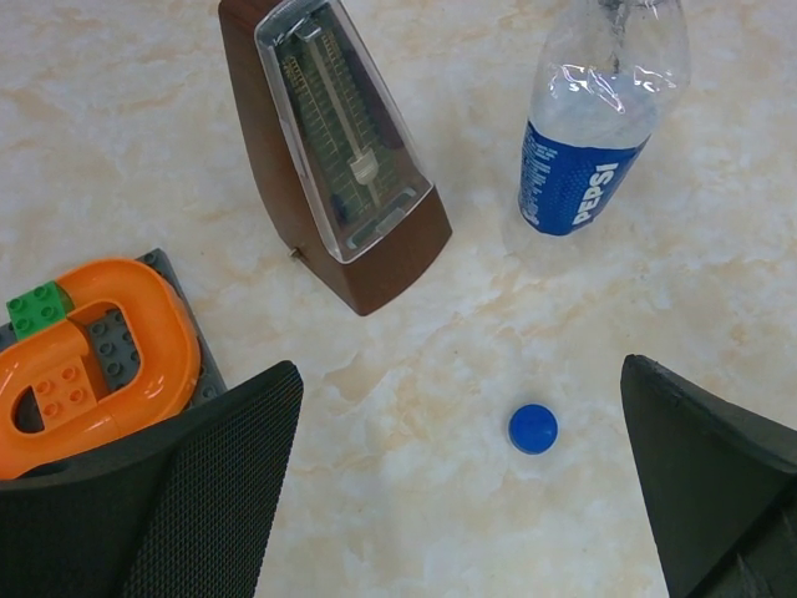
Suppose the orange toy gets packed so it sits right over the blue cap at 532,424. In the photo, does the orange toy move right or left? Right.
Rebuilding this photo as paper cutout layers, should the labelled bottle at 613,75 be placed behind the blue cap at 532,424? No.
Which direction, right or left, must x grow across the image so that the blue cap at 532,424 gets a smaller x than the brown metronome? Left.
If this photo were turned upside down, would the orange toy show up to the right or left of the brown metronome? Right.
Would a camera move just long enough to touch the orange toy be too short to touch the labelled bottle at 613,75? No.
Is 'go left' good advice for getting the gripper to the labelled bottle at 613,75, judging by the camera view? No.
